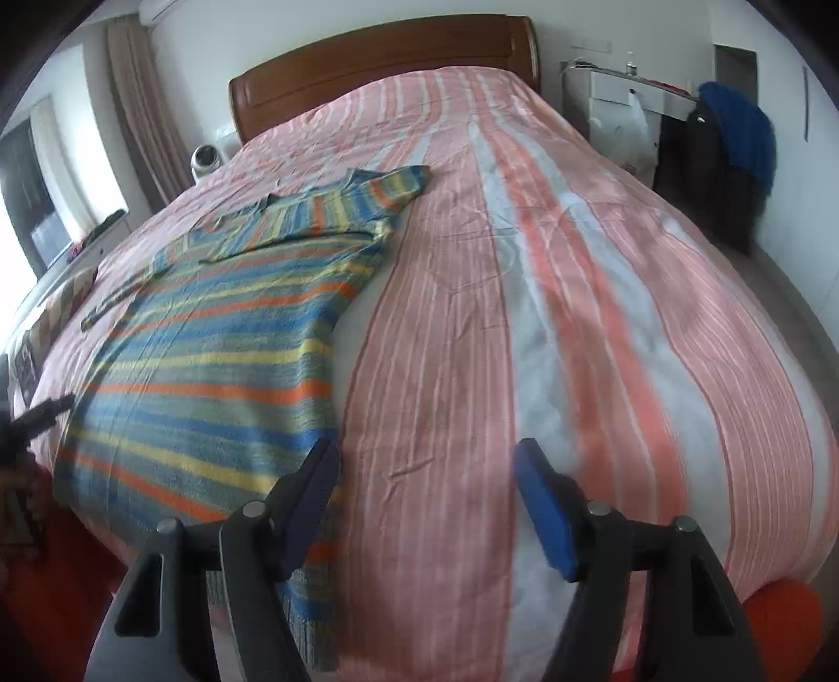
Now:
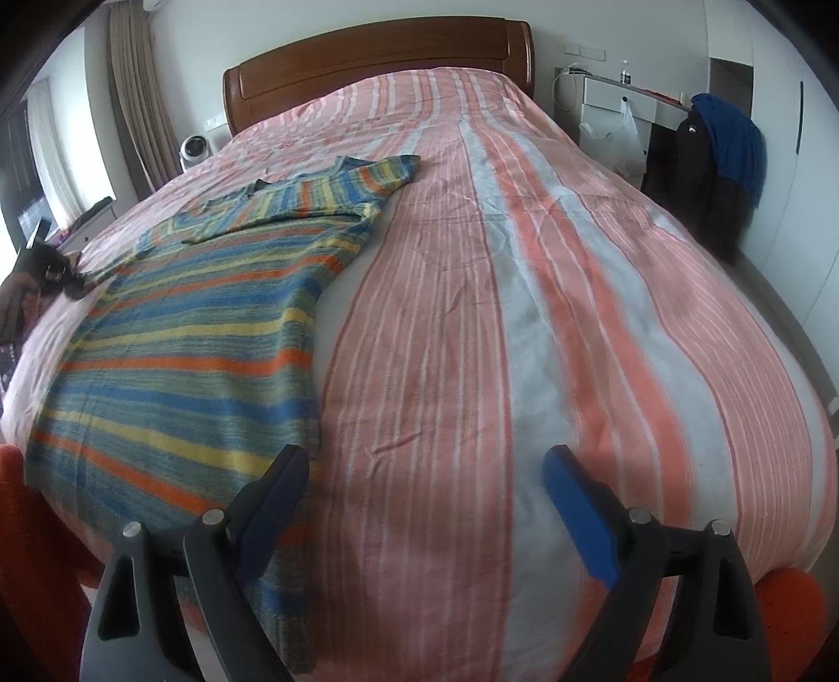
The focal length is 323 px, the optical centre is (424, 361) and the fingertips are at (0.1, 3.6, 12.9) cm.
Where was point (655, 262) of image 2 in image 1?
[664, 274]
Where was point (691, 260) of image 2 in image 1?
[700, 269]
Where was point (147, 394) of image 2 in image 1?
[176, 420]
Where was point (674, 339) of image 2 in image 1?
[680, 357]
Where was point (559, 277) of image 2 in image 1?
[567, 296]
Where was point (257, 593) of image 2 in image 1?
[288, 601]
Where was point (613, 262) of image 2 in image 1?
[621, 277]
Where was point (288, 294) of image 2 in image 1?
[306, 322]
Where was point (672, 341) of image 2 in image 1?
[678, 360]
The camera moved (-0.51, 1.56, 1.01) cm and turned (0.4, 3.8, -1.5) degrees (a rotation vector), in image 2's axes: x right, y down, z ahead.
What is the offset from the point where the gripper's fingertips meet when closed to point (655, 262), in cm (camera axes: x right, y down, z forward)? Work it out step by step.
Same point in image 1: (664, 274)
Lens distortion: too large to triangulate
Depth by eye: about 19.7 cm
Right of the camera: about 18.0 cm
Down from the camera: about -7.8 cm
Offset = (right, down, depth) - fingertips = (18.0, -7.8, 19.7) - (0.1, 3.6, 12.9) = (17.9, -11.4, 6.8) cm
Is that point where the fingertips would close? no
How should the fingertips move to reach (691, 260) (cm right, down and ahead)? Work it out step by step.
Same point in image 1: (700, 269)
Lens distortion: too large to triangulate
Depth by eye: about 19.0 cm
Right of the camera: about 22.1 cm
Down from the camera: about -8.4 cm
Offset = (right, down, depth) - fingertips = (22.1, -8.4, 19.0) - (0.1, 3.6, 12.9) = (22.0, -12.0, 6.1) cm
Is that point where the fingertips would close? no
